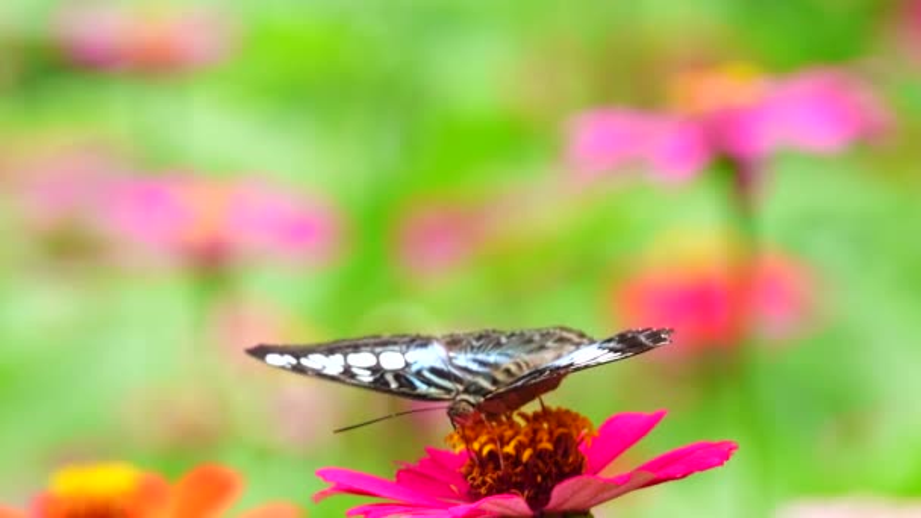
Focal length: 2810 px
Q: In this image, is the flower disc florets near (x=523, y=452) narrower than 4 cm?
A: yes
Q: How long does the blurred pink flower near (x=727, y=121) measure from end to end? I need it in cm. A rough figure will do. Just the number.
A: 7
Q: How much distance lies between the butterfly near (x=462, y=364) and the blurred pink flower near (x=727, y=121), point to point? I need it in cm. A rough figure will do. Just the number.
A: 21
Q: camera to the butterfly distance pls
I need it in cm. A rough figure will do. Just the number.
A: 42
Q: Which is nearer in depth, the blurred pink flower near (x=727, y=121) or the flower disc florets near (x=523, y=452)?
A: flower disc florets
